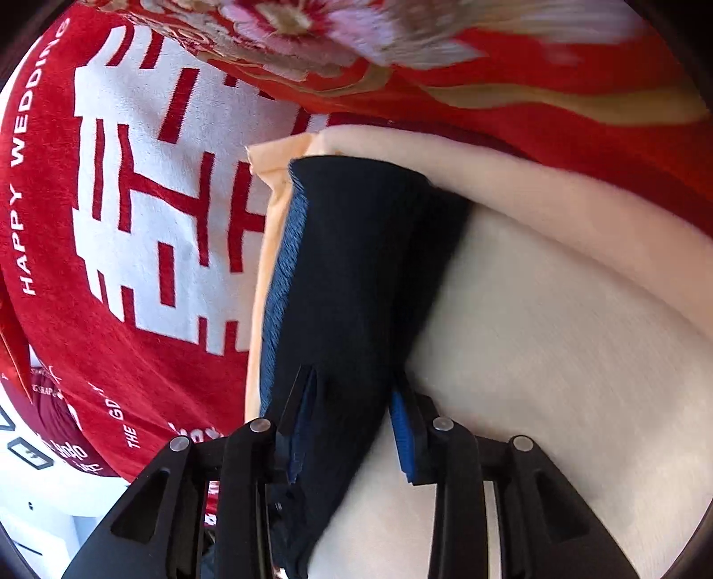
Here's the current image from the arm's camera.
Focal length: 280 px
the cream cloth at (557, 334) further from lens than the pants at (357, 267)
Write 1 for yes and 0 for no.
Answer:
0
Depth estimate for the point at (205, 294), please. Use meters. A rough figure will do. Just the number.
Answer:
0.25
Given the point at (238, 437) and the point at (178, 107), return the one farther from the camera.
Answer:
point at (178, 107)
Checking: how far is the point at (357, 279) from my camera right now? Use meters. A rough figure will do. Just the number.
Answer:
0.10
